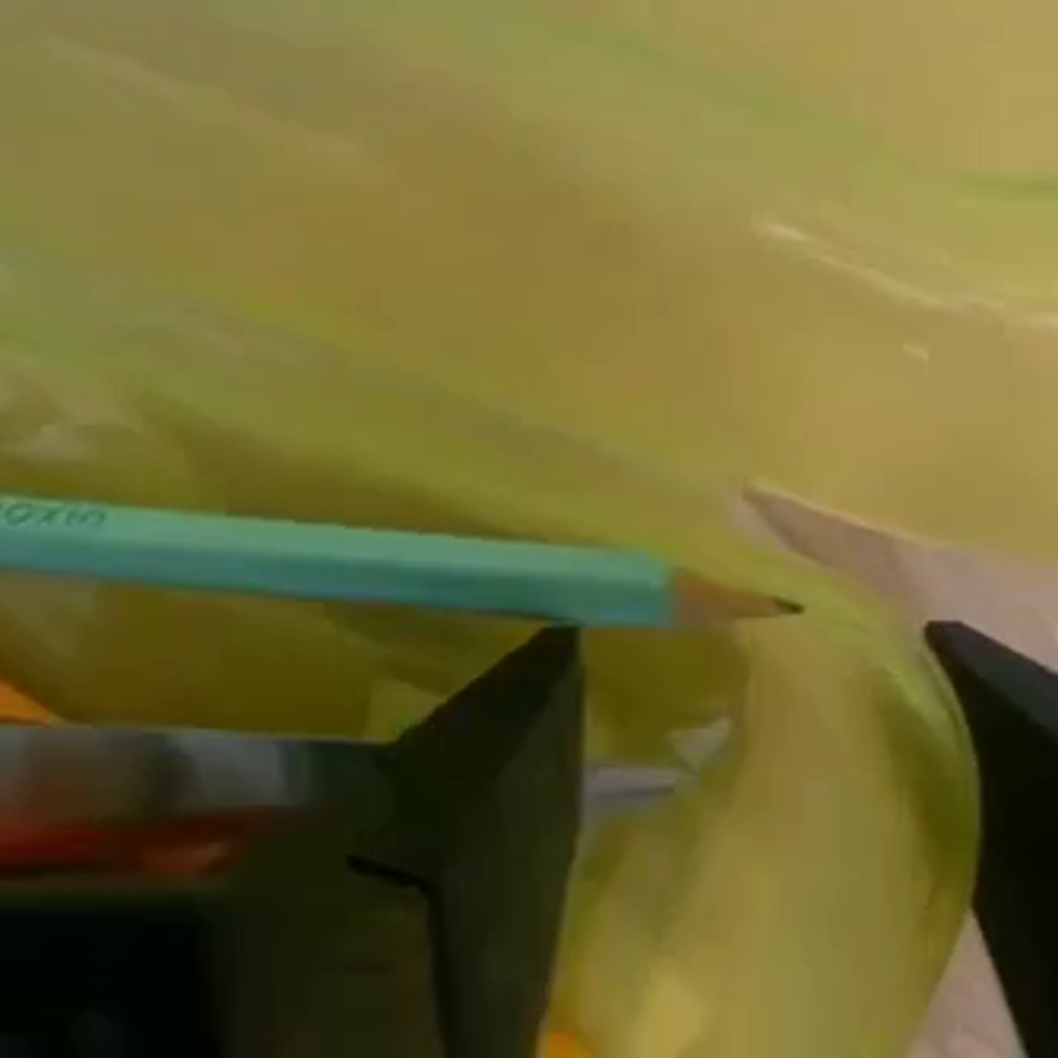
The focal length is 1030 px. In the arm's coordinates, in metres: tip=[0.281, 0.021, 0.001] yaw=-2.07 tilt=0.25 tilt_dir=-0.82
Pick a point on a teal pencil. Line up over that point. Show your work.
Teal pencil: pixel (178, 540)
Where the gripper would land: (750, 641)
Offset right in the image: about -0.058 m
Offset up in the image: about 0.015 m
Image right, in the arm's axes = (cos(yaw), sin(yaw)) = (cos(-2.07), sin(-2.07)) = (-0.479, -0.878)
Image up, in the arm's axes = (-sin(yaw), cos(yaw)) = (0.878, -0.479)
Move = offset right * image right + offset up * image up = -0.058 * (-0.479, -0.878) + 0.015 * (0.878, -0.479) = (0.041, 0.044) m
New position = tip + move = (0.281, 0.021) + (0.041, 0.044) = (0.322, 0.065) m
Distance to move = sqrt(0.041^2 + 0.044^2) = 0.060 m
Lined up before the move (within 0.02 m)? 0.060 >= 0.02, so no
